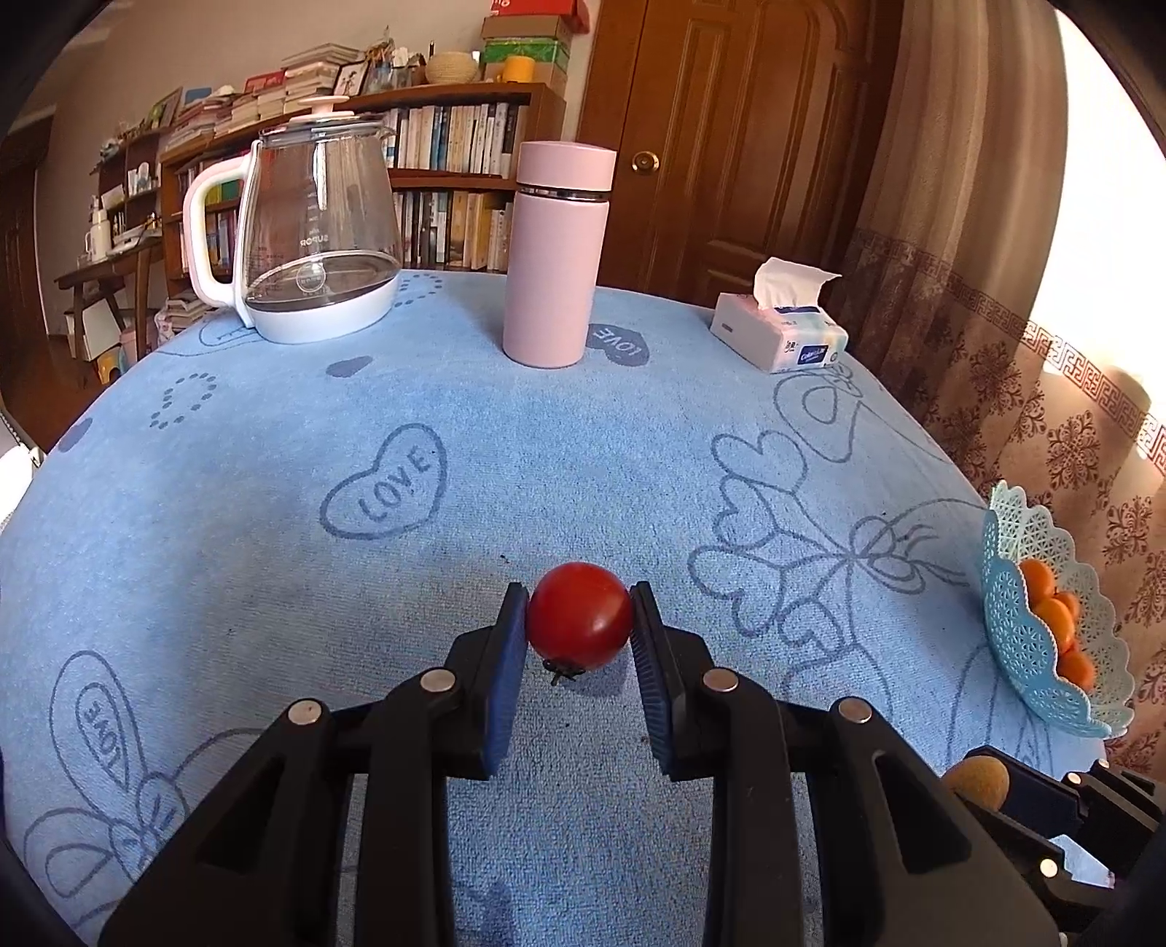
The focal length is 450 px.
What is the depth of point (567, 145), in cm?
21.4
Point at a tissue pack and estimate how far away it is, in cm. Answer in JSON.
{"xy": [787, 336], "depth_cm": 35.5}
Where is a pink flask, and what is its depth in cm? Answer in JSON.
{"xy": [565, 179], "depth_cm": 22.7}
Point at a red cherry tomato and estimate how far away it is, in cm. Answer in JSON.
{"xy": [581, 606], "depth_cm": 10.7}
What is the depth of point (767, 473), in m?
0.257
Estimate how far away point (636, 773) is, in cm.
12.5
